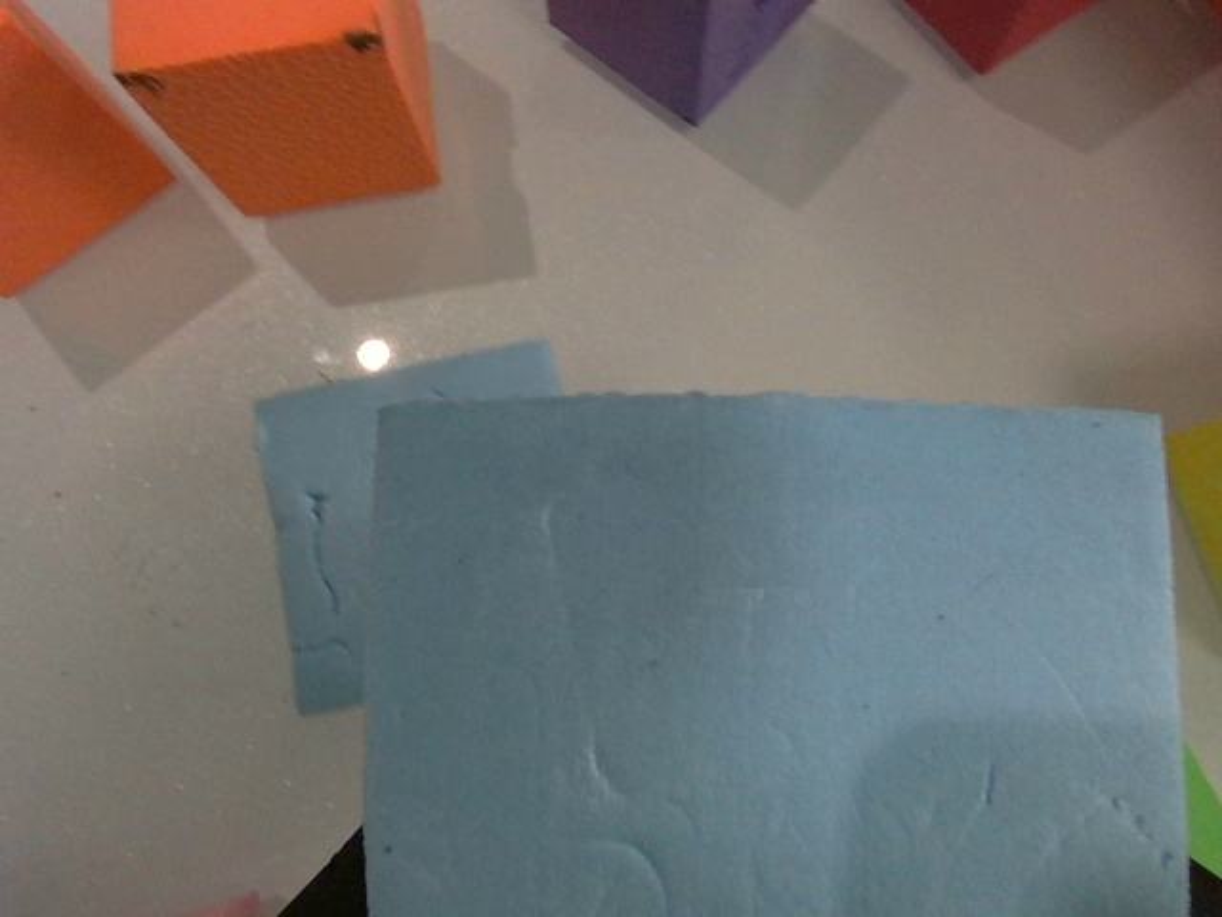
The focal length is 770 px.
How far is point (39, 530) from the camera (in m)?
0.21
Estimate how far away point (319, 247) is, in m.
0.22
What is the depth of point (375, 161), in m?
0.20
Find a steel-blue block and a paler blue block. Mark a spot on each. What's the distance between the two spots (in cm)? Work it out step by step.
Steel-blue block: pixel (316, 518), depth ≈ 14.3 cm
Paler blue block: pixel (764, 652), depth ≈ 5.6 cm
Offset in the image plane ≈ 6.7 cm
Depth offset = 14.3 − 5.6 = 8.7 cm
Distance = √(offset in the image plane² + depth offset²) = √(6.7² + 8.7²) = 11.0 cm
